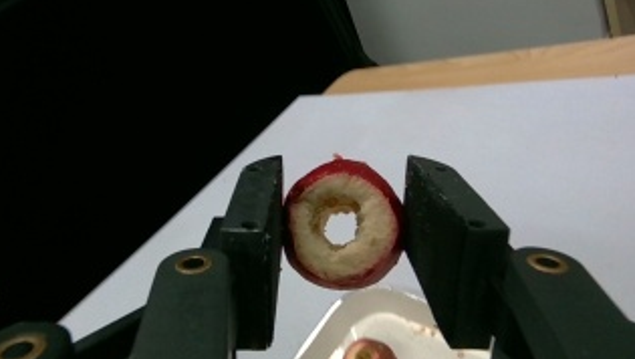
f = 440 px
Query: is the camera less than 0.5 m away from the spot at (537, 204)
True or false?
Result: true
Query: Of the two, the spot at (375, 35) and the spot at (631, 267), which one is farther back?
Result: the spot at (375, 35)
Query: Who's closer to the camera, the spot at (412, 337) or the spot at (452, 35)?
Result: the spot at (412, 337)
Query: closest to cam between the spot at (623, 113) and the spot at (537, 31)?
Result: the spot at (623, 113)
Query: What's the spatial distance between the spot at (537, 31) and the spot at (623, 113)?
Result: ~1.270 m
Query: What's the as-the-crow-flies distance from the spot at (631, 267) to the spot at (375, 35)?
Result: ~1.710 m
